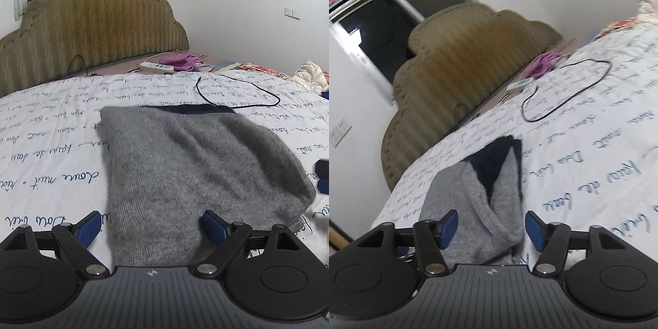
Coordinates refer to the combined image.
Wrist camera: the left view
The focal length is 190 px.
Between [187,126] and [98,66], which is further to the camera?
[98,66]

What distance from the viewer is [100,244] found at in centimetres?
15.1

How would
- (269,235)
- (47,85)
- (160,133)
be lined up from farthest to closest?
(47,85)
(160,133)
(269,235)

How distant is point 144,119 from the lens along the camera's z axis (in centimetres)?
26.7

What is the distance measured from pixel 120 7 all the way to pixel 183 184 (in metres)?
1.352

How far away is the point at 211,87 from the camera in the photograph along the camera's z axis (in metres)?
0.526

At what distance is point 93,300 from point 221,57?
2277 mm

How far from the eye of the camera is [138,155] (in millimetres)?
197

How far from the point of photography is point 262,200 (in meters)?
0.173

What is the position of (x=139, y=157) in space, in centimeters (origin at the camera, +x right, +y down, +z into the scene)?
(-2.6, -0.7, 19.4)

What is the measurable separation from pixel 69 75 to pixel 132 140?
36.62 inches

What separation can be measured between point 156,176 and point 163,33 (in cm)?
175.3

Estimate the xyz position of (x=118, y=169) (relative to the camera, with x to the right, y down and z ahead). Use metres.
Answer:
(-0.046, 0.005, 0.187)

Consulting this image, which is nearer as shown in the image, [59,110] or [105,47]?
[59,110]

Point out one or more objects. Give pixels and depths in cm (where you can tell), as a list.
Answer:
- grey knitted garment (192, 172): 19.5 cm
- padded headboard (73, 40): 79.1 cm
- black cable (265, 105)
- white power strip (156, 67): 85.0 cm
- bed sheet (27, 151): 25.9 cm

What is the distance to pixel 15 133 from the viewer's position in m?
0.302

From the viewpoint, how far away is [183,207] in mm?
153

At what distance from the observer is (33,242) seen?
0.067 m
